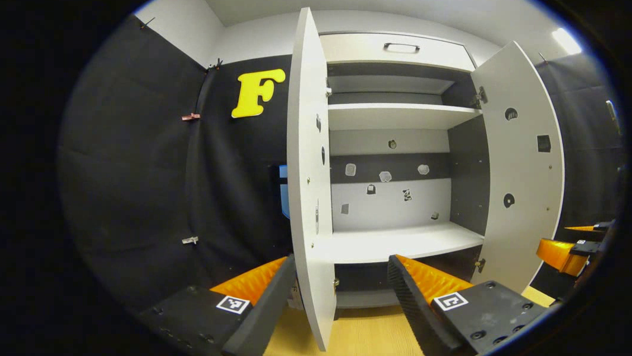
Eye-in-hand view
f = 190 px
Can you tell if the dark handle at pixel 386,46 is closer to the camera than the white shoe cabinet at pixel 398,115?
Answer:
Yep.
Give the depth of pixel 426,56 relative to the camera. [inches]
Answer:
13.2 in.
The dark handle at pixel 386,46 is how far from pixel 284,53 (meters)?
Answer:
0.704 m.
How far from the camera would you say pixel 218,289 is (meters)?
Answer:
0.090 m.
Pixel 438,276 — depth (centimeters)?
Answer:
9.1 cm.
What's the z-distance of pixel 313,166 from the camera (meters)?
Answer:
0.268 m.
